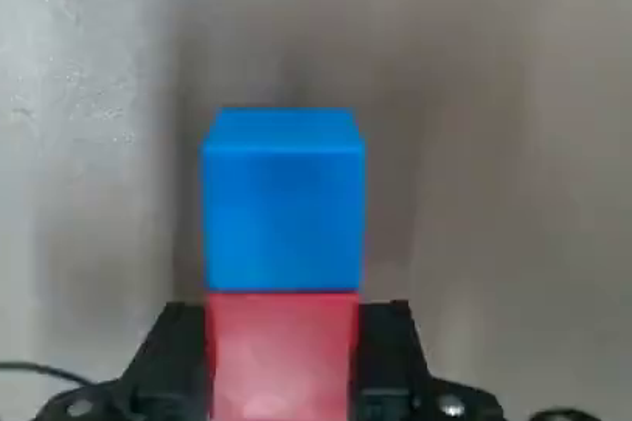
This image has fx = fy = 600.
### Edge to edge, how wide is the blue magnetic block at (x=284, y=170)?
3.3 centimetres.

### Any idea how far the blue magnetic block at (x=284, y=170) is from the red magnetic block at (x=281, y=348)?
3.9 centimetres.

